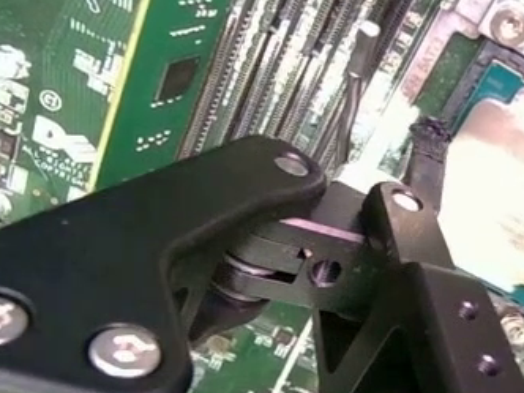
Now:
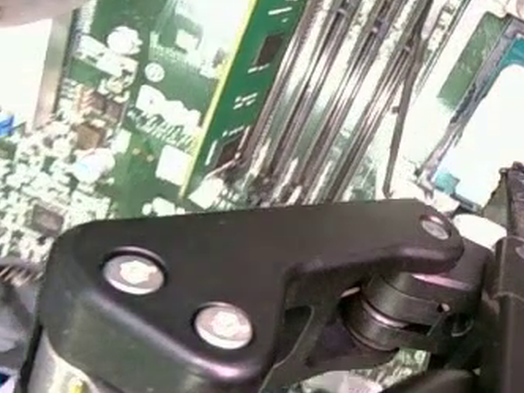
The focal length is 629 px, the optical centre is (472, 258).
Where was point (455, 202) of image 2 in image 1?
hidden
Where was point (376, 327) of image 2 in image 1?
moved
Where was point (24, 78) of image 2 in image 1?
out of view
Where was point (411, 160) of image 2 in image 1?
hidden
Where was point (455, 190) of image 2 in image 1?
hidden
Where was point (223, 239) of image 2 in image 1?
on the gripper
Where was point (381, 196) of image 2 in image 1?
hidden
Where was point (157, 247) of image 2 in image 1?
on the gripper
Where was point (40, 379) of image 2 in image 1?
out of view
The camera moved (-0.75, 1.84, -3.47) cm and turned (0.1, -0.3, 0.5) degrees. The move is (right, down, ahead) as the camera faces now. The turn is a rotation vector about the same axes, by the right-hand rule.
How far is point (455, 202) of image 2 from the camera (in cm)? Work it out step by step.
In image 1: hidden, so can't triangulate
Depth by eye: about 20.3 cm
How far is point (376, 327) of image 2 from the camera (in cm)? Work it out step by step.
In image 1: it moved, so can't triangulate
Depth by eye: about 10.9 cm
